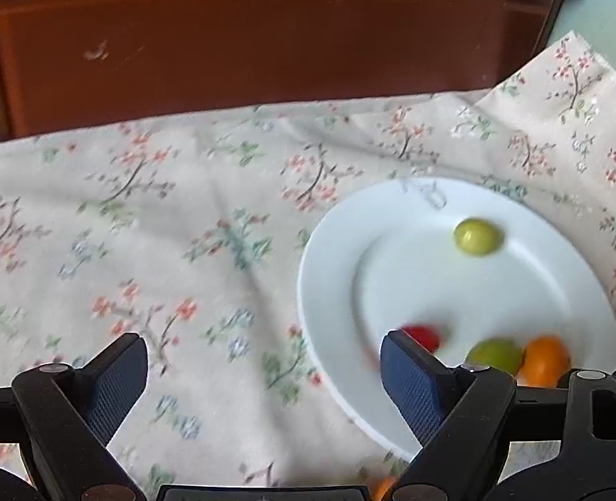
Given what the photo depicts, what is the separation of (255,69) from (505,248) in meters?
0.206

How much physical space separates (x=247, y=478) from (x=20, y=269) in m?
0.165

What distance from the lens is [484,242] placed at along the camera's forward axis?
12.43 inches

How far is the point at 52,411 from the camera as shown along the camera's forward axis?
81 mm

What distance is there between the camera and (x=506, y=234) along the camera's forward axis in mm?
339

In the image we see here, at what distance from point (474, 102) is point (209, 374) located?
1.080 feet

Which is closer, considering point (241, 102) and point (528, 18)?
point (241, 102)

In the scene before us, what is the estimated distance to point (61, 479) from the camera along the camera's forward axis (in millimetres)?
63

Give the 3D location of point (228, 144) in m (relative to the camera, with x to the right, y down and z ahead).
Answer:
(-0.053, -0.070, 0.345)

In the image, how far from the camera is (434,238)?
0.329 m

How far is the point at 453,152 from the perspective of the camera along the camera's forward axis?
397 millimetres

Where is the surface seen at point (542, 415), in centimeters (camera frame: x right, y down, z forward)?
(4.2, 3.0, 8.6)

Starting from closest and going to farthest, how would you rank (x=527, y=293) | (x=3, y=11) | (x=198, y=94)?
(x=3, y=11) < (x=527, y=293) < (x=198, y=94)

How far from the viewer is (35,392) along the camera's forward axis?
0.086 m

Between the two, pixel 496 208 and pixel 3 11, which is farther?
pixel 496 208

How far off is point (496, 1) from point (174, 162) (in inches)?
10.86

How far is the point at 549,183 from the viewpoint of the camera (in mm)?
401

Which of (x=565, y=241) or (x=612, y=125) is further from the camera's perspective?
(x=612, y=125)

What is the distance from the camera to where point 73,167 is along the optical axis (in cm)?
31.5

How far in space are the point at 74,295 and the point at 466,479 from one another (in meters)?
0.242

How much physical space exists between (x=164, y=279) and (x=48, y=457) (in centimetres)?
21.5

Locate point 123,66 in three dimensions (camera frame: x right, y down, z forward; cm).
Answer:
(-11.4, -11.4, 30.3)

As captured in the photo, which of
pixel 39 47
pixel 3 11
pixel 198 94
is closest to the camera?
pixel 3 11
